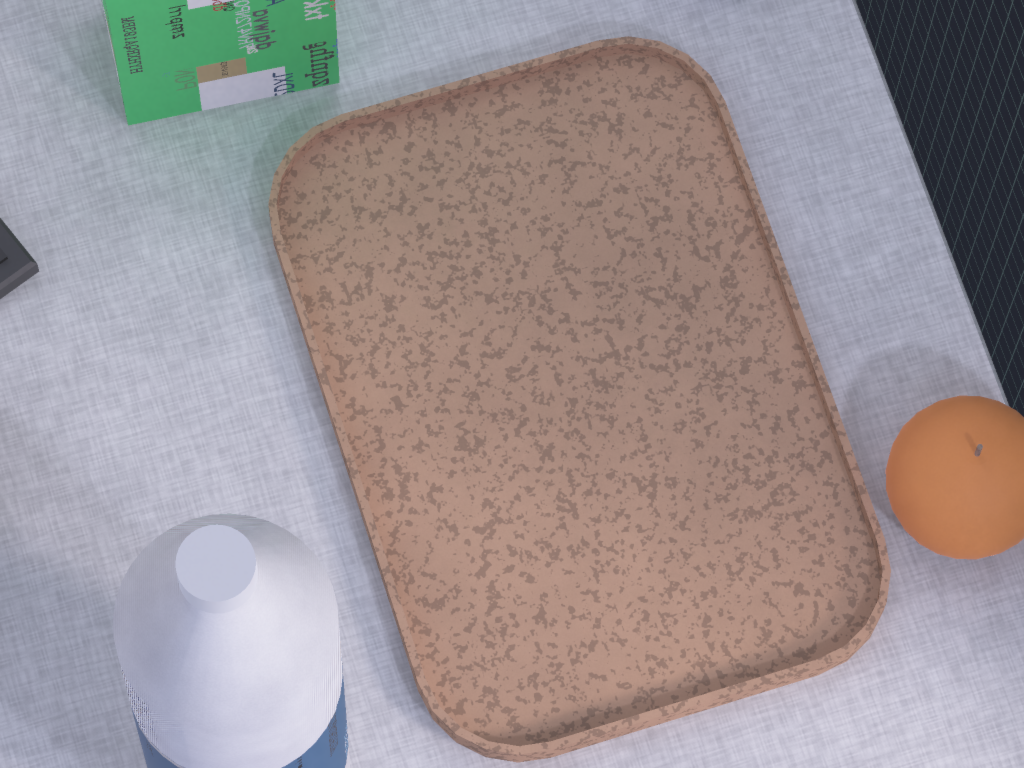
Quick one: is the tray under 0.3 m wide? yes
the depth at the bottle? 1.60 m
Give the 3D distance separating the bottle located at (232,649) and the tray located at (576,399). 0.36 m
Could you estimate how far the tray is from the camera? 1.92 m
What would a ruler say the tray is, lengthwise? 0.32 m
